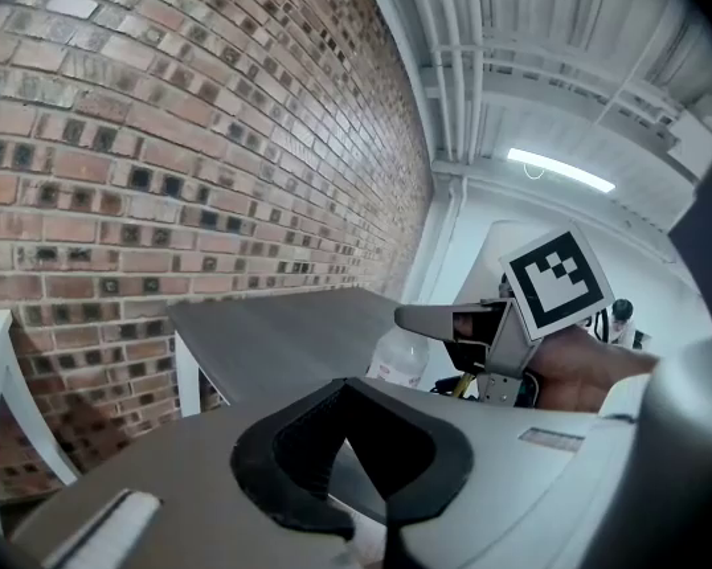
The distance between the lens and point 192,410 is 1.5 ft.
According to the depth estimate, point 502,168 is 6.8 ft from the camera.
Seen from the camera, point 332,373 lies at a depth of 1.4 ft.
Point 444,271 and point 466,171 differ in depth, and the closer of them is point 466,171.
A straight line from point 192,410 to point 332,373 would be 1.7 ft long.
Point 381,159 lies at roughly 3.7 ft from the camera.
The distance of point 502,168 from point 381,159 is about 7.0 ft.
